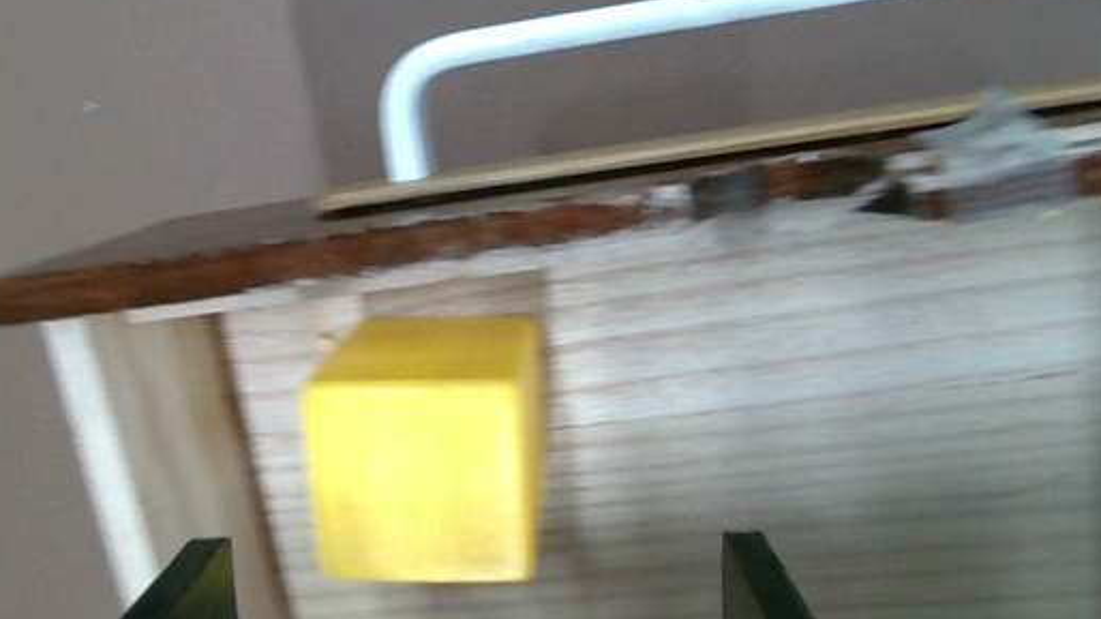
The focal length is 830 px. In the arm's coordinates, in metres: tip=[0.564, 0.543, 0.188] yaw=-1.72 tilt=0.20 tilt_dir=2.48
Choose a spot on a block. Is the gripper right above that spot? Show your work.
Block: pixel (427, 448)
Going straight down, the gripper lands at: (491, 501)
Offset right in the picture ≈ -0.014 m
Offset up in the picture ≈ 0.012 m
Picture right, in the arm's axes = (cos(yaw), sin(yaw)) = (cos(-1.72), sin(-1.72)) = (-0.149, -0.989)
Picture up, in the arm's axes = (-sin(yaw), cos(yaw)) = (0.989, -0.149)
Move = offset right × picture right + offset up × picture up = -0.014 × (-0.149, -0.989) + 0.012 × (0.989, -0.149) = (0.014, 0.012) m
Target = tip + move = (0.564, 0.543) + (0.014, 0.012) = (0.578, 0.555) m
Length of the move = √(0.014² + 0.012²) = 0.018 m
Lined up (within 0.02 m)? 0.018 < 0.02, so yes
